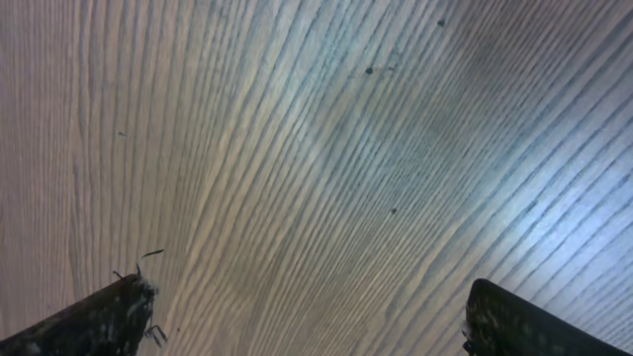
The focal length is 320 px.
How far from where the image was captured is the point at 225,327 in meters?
0.302

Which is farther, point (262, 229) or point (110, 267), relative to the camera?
point (110, 267)

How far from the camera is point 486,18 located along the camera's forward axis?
0.158 metres

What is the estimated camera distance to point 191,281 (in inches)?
11.38

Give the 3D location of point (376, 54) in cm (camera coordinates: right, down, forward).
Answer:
(3.5, -6.7, 17.7)

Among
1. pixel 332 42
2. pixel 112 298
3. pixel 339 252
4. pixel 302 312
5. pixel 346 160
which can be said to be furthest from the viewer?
pixel 302 312

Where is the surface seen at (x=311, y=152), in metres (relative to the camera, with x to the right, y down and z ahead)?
(-0.002, -0.015, 0.210)

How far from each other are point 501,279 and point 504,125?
10.4cm

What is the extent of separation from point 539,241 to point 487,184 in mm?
50

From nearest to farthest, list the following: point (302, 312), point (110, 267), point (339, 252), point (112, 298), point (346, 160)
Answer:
point (112, 298)
point (346, 160)
point (339, 252)
point (302, 312)
point (110, 267)

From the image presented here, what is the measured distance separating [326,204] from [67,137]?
0.221 metres

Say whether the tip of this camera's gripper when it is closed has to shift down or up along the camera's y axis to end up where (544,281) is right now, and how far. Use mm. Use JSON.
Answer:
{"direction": "down", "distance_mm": 32}

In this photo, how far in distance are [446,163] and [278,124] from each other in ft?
0.349

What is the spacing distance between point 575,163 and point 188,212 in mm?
260

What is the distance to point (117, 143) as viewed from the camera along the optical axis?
250 millimetres

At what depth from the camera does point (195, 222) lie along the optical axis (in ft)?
0.855

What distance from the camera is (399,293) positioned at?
235mm

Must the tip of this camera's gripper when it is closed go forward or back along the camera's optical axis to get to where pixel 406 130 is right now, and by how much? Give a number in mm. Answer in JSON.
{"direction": "forward", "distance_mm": 94}

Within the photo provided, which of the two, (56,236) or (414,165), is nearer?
(414,165)

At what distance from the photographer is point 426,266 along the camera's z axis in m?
0.220

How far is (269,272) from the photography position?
10.24 inches

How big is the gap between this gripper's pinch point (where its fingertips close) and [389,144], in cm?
12.2

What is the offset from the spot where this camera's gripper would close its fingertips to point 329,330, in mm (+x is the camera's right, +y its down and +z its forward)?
(14, 94, 173)

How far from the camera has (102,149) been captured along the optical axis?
0.257m

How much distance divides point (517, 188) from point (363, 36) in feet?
0.407

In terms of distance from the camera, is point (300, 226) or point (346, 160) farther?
point (300, 226)

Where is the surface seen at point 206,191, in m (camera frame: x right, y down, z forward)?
(-0.082, 0.011, 0.245)
